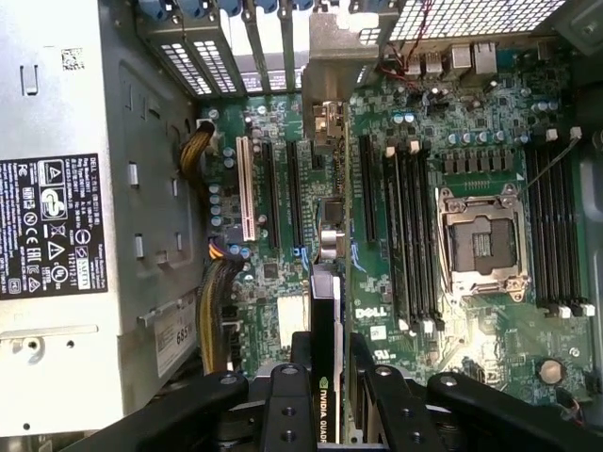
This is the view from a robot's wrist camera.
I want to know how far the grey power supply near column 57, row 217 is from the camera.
Estimated at 17.1 cm.

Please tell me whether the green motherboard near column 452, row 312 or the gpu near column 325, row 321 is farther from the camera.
The green motherboard is the farther one.

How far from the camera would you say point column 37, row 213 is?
Its depth is about 17.0 cm.

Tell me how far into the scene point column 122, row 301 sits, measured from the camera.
17.5 cm from the camera.

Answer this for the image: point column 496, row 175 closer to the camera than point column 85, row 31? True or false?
false

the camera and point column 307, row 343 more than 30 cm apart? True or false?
false

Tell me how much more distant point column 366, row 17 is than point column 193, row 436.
Point column 366, row 17 is farther by 11.9 cm.

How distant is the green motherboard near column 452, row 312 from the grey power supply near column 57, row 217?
Roughly 29.3 cm.

